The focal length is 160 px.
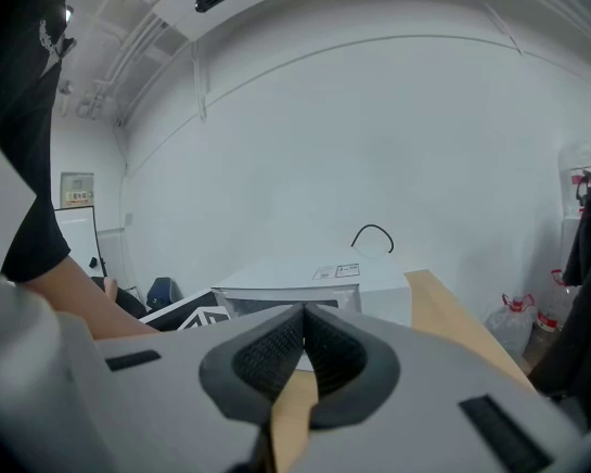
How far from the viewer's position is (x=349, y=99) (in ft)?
2.10

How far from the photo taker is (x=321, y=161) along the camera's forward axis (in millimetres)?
753

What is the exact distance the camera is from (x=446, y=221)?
1.990ft

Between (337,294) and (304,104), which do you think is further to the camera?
(304,104)

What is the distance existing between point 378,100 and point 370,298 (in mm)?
906

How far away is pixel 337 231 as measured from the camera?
79.3 centimetres

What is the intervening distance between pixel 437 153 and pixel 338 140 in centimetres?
49.6

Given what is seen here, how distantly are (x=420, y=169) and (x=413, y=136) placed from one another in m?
0.17

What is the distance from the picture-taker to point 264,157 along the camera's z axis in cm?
84.6

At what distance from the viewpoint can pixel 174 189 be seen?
1141mm

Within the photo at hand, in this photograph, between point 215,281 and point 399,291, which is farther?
point 215,281

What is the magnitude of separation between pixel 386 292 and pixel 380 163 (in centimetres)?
67.2

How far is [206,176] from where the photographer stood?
100.1 cm

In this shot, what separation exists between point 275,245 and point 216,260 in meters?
0.49

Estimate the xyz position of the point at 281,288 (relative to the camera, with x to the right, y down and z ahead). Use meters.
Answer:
(-0.028, 0.100, 0.314)

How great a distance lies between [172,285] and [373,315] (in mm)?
1734

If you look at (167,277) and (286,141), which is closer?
(286,141)

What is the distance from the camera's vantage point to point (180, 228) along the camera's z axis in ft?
3.86

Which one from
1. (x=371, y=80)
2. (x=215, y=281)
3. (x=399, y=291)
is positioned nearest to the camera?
(x=399, y=291)

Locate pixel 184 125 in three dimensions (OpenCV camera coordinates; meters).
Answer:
(-0.908, -0.862, 1.013)

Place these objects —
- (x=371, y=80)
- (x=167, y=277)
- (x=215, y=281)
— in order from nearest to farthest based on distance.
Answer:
(x=371, y=80), (x=215, y=281), (x=167, y=277)

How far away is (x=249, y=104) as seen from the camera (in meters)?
0.81

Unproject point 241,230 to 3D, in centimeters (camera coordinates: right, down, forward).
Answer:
(-32.9, -3.3, 97.5)
